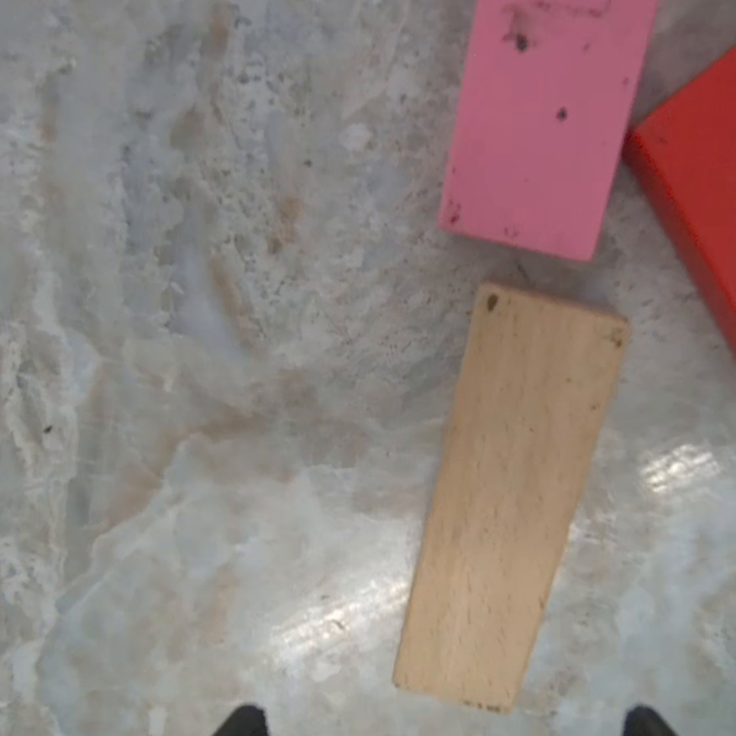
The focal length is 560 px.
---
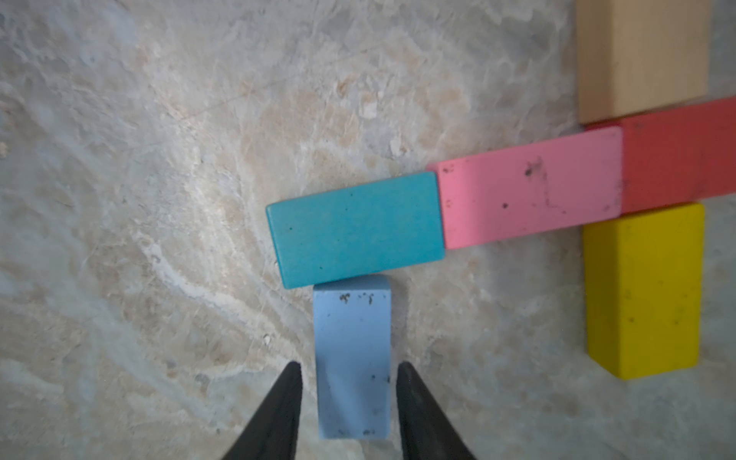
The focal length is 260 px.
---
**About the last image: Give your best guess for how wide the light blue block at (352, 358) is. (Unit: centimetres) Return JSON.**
{"result_cm": 2.9}

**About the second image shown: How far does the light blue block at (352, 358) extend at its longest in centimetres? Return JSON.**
{"result_cm": 6.1}

